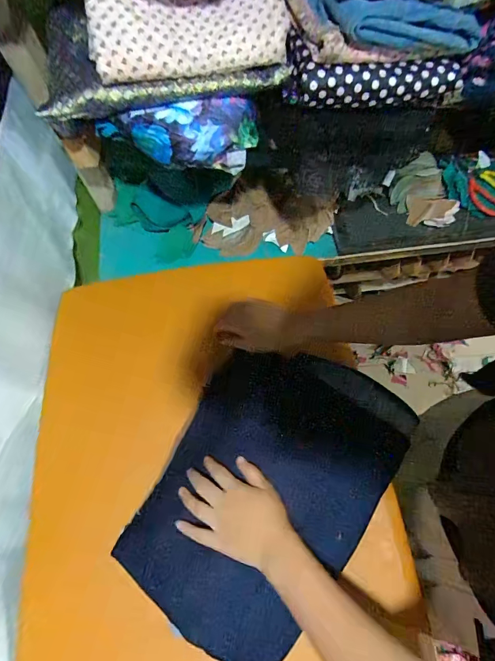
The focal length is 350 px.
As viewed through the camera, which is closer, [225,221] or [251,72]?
[251,72]

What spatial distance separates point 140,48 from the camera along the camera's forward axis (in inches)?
18.33

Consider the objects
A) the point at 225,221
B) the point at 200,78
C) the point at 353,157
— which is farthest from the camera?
the point at 225,221

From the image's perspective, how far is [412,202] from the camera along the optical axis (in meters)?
0.758

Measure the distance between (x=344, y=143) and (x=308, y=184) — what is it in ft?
0.495

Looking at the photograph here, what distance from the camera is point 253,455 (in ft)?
1.543

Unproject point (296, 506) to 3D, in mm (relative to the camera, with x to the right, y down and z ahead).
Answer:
(66, 226, 443)

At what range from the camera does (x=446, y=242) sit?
759 millimetres

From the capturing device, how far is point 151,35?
1.513 ft

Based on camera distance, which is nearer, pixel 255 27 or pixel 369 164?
pixel 255 27

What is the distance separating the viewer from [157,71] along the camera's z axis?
0.478 metres

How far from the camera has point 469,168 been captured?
2.584 feet

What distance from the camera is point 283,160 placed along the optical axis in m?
0.678

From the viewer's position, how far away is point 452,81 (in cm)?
47.2

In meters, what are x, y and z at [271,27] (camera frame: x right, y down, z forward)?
(0.034, -0.389, 0.461)

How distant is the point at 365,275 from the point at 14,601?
967mm

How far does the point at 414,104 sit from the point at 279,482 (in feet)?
1.872

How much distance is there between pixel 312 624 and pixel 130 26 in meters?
0.691

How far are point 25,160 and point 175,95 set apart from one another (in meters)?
0.332

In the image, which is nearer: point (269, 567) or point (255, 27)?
point (269, 567)

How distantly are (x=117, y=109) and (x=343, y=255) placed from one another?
486mm

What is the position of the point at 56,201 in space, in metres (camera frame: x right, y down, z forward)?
(-0.370, -0.254, 0.735)

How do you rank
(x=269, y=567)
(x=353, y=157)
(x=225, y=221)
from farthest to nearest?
(x=225, y=221)
(x=353, y=157)
(x=269, y=567)
